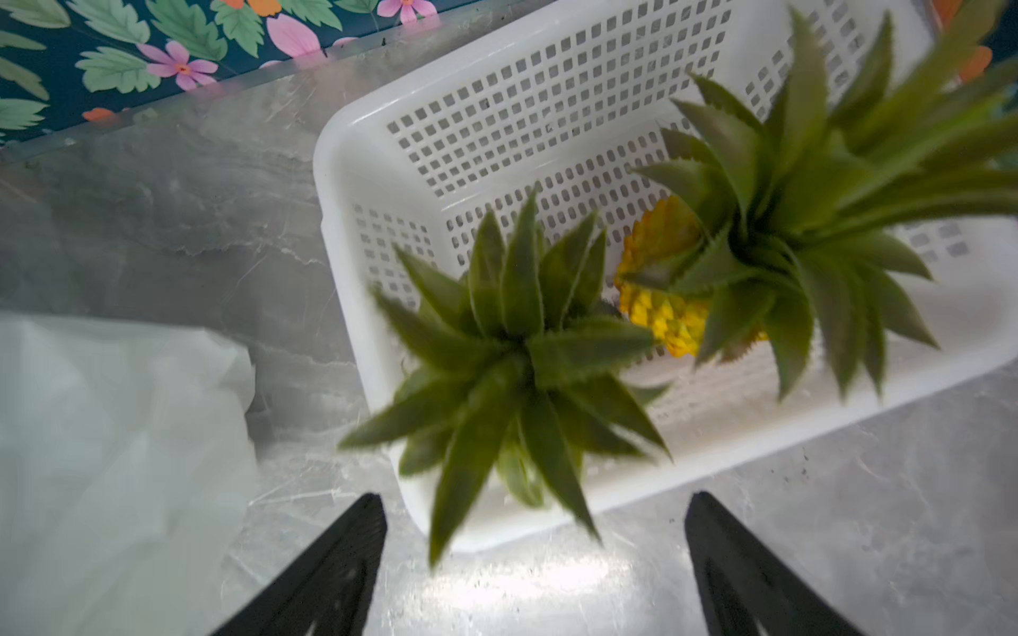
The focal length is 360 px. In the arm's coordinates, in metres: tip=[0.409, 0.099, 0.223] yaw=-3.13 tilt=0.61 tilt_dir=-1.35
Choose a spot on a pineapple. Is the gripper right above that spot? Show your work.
Pineapple: pixel (779, 255)
Spot straight below the gripper: (563, 409)
Gap right in the image ≈ 0.080 m
Gap up in the image ≈ 0.069 m
Image right, in the arm's axes = (cos(yaw), sin(yaw)) = (cos(-3.13), sin(-3.13)) = (-1.000, -0.012)
Image up, in the arm's axes = (-sin(yaw), cos(yaw)) = (0.012, -1.000)
Move = gap right × image right + gap up × image up = 0.080 × (-1.000, -0.012) + 0.069 × (0.012, -1.000) = (-0.079, -0.070) m
New position = tip + move = (0.409, 0.099) + (-0.079, -0.070) = (0.330, 0.029) m
Length of the move = √((-0.079)² + (-0.070)²) = 0.106 m
Lined up (within 0.02 m)? 0.106 ≥ 0.02, so no
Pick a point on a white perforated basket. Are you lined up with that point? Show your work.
White perforated basket: pixel (546, 104)
Spot straight below the gripper: (563, 409)
Gap right in the image ≈ -0.008 m
Gap up in the image ≈ 0.211 m
Image right, in the arm's axes = (cos(yaw), sin(yaw)) = (cos(-3.13), sin(-3.13)) = (-1.000, -0.012)
Image up, in the arm's axes = (-sin(yaw), cos(yaw)) = (0.012, -1.000)
Move = gap right × image right + gap up × image up = -0.008 × (-1.000, -0.012) + 0.211 × (0.012, -1.000) = (0.011, -0.211) m
New position = tip + move = (0.409, 0.099) + (0.011, -0.211) = (0.420, -0.112) m
Length of the move = √(0.011² + (-0.211)²) = 0.211 m
Lined up (within 0.02 m)? 0.211 ≥ 0.02, so no
